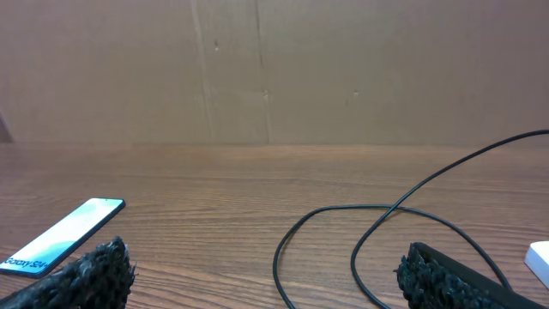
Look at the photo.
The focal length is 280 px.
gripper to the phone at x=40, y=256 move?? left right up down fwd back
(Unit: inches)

Left 12 inches, down 8 inches and forward 8 inches.

